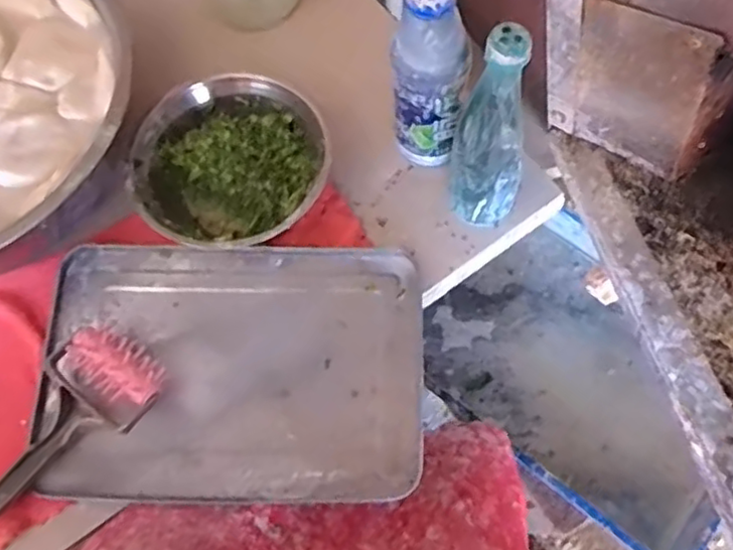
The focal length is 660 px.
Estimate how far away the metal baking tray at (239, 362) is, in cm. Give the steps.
Edge pixels: (45, 348), (422, 348)
Real size ≈ 34.3 cm
Apparent size = 422 − 45 = 377 px
Depth = focal length × real size ÷ apparent size = 660 × 34.3 ÷ 377 = 60.0 cm
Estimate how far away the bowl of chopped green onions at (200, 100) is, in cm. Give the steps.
Edge pixels: (129, 159), (331, 159)
Real size ≈ 20.0 cm
Apparent size = 331 − 129 = 202 px
Depth = focal length × real size ÷ apparent size = 660 × 20.0 ÷ 202 = 65.3 cm
